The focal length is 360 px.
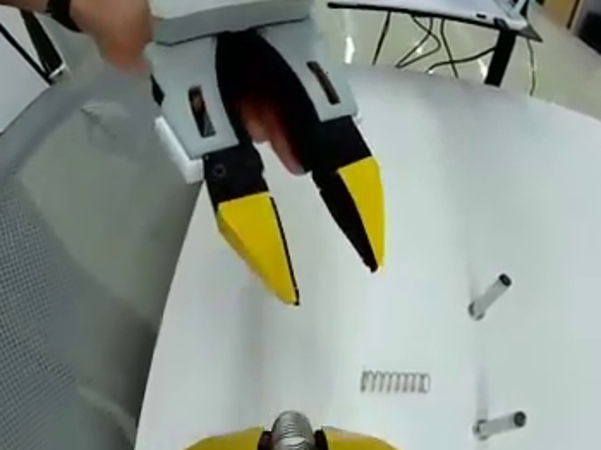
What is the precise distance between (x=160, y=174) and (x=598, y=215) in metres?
0.54

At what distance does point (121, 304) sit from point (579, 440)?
0.45 m

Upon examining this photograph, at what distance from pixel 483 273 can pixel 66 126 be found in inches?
15.60

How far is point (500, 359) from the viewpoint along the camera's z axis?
26.0 centimetres

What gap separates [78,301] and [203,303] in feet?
0.37

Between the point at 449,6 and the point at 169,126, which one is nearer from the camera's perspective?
the point at 169,126

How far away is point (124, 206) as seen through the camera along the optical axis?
0.32m

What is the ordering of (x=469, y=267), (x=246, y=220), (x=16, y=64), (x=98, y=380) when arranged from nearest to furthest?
(x=246, y=220)
(x=98, y=380)
(x=469, y=267)
(x=16, y=64)

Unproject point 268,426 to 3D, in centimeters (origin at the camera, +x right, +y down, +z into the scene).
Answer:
(-2.2, 14.5, 23.3)

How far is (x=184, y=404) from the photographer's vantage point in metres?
0.24

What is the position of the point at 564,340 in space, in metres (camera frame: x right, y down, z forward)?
(0.253, 0.099, 0.267)

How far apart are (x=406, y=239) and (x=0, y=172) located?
35.1 centimetres

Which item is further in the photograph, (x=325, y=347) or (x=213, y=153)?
(x=325, y=347)

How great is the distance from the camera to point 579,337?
268mm

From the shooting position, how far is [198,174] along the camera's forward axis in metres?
0.15

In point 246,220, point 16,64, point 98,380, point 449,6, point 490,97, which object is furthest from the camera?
point 16,64

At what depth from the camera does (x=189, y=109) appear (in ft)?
0.48

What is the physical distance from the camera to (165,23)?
131 mm

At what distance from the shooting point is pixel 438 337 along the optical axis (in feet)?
0.90

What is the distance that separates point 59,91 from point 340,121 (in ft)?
0.81

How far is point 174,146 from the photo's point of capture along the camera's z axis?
145mm

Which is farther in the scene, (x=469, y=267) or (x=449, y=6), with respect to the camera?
(x=449, y=6)

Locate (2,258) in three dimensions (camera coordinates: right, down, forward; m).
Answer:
(-0.220, 0.016, 0.203)
